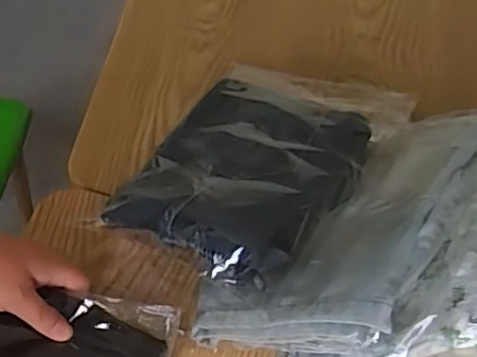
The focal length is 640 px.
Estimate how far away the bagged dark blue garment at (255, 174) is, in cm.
57.1
